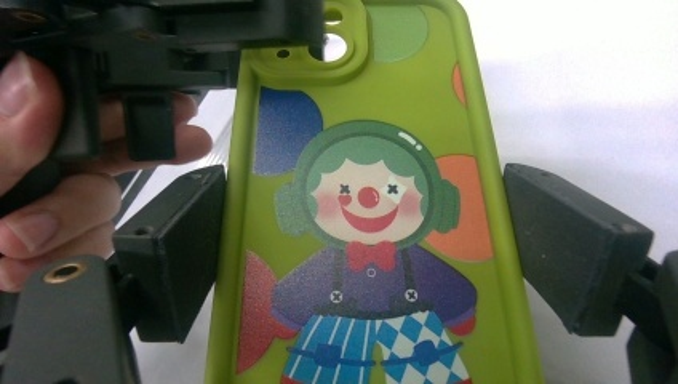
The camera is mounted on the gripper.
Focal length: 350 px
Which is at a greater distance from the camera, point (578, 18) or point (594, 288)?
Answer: Point (578, 18)
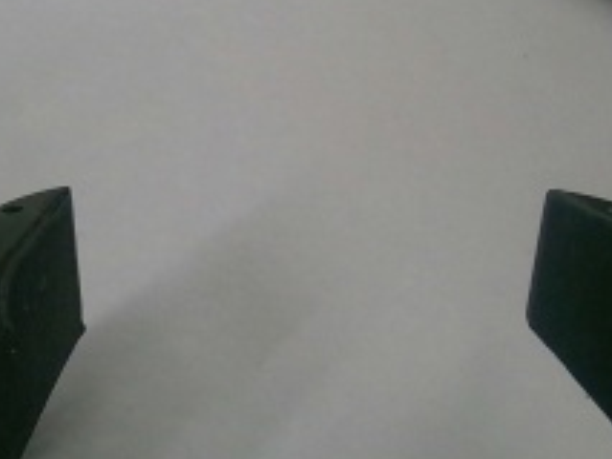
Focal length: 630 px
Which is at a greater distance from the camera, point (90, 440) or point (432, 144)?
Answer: Point (432, 144)
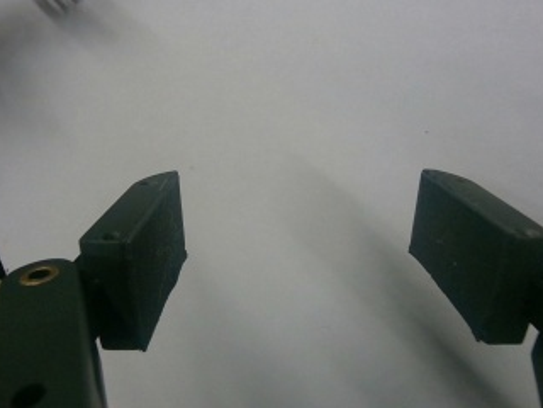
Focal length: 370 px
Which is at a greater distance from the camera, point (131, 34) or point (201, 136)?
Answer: Point (131, 34)
